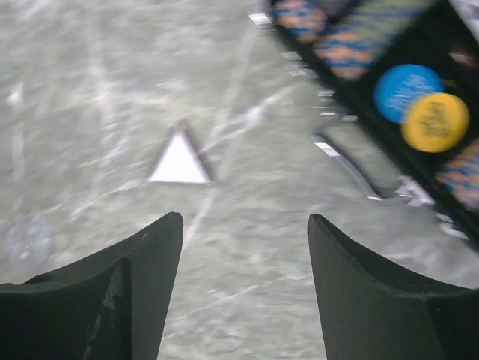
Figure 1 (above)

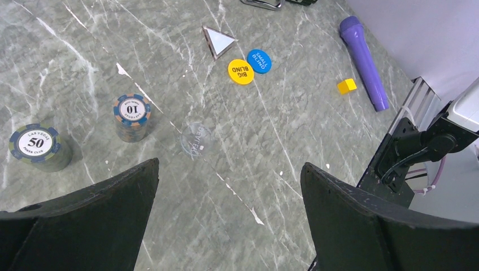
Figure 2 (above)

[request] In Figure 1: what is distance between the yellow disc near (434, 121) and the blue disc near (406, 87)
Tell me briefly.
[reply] ~1.5 in
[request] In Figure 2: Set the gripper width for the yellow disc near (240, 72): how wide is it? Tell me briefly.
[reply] I'd say 2.0 in.
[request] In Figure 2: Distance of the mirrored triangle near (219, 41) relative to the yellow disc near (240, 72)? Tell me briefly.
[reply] ~2.7 in
